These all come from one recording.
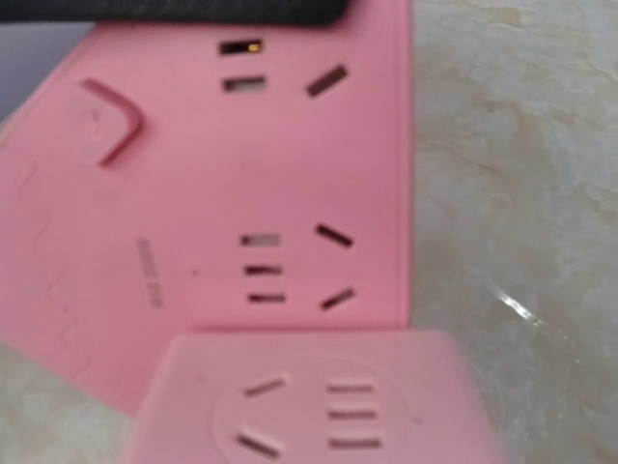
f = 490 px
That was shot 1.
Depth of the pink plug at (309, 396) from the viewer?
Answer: 0.076 m
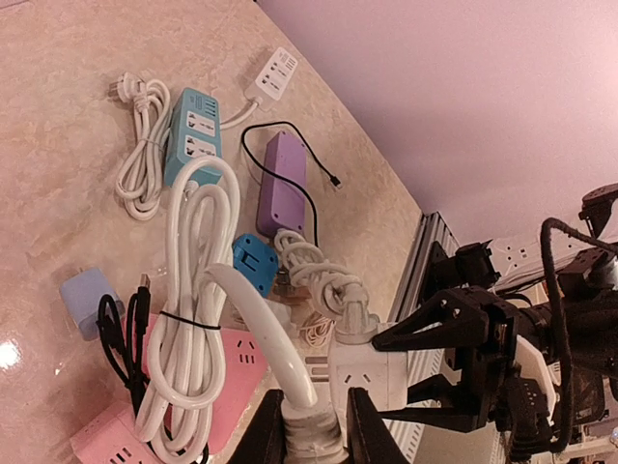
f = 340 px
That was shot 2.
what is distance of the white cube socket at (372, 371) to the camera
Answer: 0.227 m
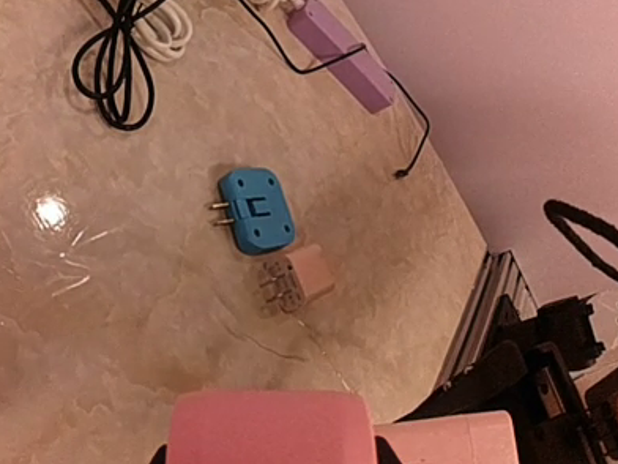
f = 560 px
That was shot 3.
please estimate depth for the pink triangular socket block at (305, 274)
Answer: 0.418 m
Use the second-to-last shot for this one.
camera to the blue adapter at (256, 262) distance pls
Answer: 0.373 m
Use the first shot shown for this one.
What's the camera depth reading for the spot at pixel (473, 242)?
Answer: 0.280 m
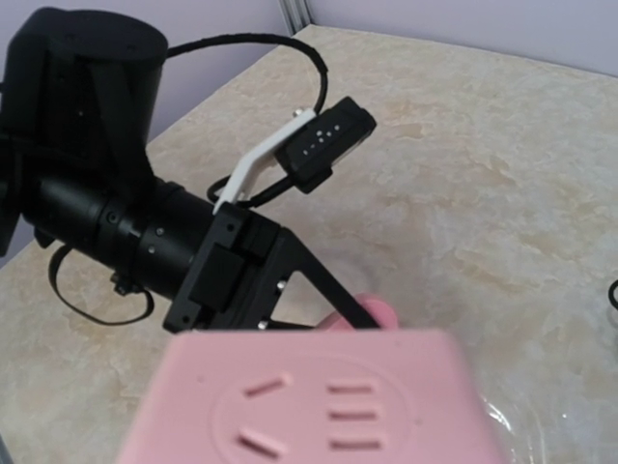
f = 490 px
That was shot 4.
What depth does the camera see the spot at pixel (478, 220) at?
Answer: 0.419 m
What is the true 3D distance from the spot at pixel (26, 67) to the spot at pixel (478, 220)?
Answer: 0.362 m
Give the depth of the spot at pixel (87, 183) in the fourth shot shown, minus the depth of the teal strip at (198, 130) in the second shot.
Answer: -0.119 m
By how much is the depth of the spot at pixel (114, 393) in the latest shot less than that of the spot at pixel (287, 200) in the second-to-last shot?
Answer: 0.078 m
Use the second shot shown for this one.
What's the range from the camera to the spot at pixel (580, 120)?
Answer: 0.548 m
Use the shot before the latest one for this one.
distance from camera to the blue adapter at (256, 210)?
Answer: 0.418 m
